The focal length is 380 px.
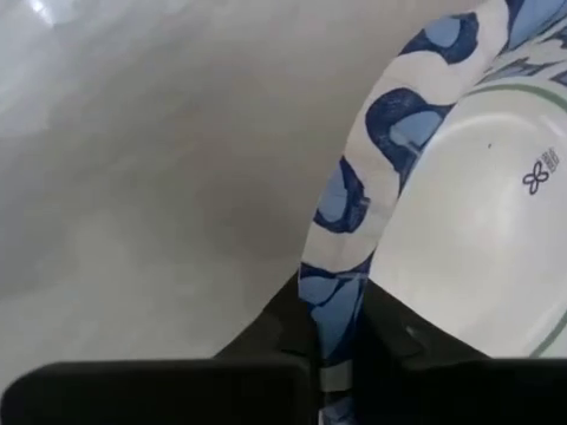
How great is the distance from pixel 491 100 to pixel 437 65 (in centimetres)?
7.6

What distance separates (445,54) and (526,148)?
0.324 feet

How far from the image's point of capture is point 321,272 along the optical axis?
0.258 ft

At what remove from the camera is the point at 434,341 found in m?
0.062

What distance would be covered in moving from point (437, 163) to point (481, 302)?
2.80 inches

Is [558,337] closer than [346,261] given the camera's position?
No

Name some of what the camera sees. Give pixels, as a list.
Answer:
- white bowl [466, 188]

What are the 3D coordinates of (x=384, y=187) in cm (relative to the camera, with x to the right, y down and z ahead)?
(2.0, -0.5, 7.6)

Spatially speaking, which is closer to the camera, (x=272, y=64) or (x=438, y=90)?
(x=438, y=90)

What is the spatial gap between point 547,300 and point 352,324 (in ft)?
0.477

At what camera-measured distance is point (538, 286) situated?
0.171 metres

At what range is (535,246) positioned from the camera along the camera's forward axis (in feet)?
0.547

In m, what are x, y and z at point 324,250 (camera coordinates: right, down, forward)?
(0.008, 0.008, 0.078)

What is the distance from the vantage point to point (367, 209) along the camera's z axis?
0.076m

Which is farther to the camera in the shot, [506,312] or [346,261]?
[506,312]

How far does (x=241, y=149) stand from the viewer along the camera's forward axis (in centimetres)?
13.2

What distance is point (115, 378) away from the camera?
35 mm

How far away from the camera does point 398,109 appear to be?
7.6 centimetres
